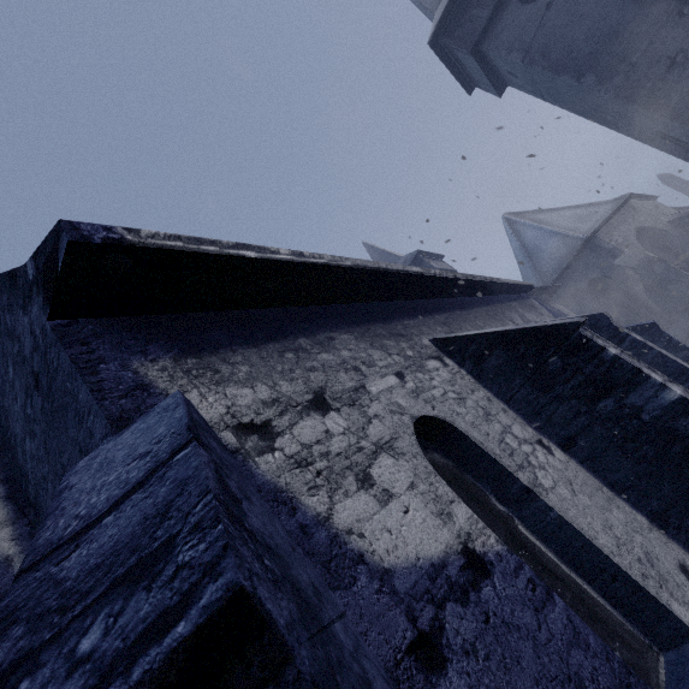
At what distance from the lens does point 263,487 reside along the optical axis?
2190mm

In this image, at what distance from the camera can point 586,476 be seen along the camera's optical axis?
14.0 ft

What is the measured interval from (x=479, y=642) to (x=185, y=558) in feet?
6.59

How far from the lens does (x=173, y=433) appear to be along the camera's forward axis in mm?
1534

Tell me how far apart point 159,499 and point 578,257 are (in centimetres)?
2040

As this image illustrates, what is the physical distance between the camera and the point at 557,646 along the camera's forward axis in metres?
2.27

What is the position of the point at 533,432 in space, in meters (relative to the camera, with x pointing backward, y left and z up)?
(-4.56, -2.20, -1.04)

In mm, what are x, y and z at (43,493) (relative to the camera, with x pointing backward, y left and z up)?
(-3118, 2557, -1270)

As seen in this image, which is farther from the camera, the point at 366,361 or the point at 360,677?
the point at 366,361

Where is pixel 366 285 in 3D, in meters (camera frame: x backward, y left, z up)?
(-4.92, -0.26, 0.74)

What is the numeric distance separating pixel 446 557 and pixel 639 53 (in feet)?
49.6

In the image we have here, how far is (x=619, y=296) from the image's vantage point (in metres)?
17.5

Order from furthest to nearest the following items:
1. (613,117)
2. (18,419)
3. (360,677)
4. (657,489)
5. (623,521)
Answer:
(613,117)
(657,489)
(623,521)
(18,419)
(360,677)

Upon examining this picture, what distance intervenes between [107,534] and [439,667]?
172 centimetres

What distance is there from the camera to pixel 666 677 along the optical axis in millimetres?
2919

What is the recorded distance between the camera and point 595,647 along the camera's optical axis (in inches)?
94.7

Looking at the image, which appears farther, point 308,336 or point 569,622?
point 308,336

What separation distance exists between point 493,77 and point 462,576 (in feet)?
61.0

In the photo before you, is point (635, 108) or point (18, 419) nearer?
point (18, 419)

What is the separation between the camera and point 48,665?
0.73 metres

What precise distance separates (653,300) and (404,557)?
1911 centimetres

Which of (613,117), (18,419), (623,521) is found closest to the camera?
(18,419)

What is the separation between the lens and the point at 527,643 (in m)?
2.19
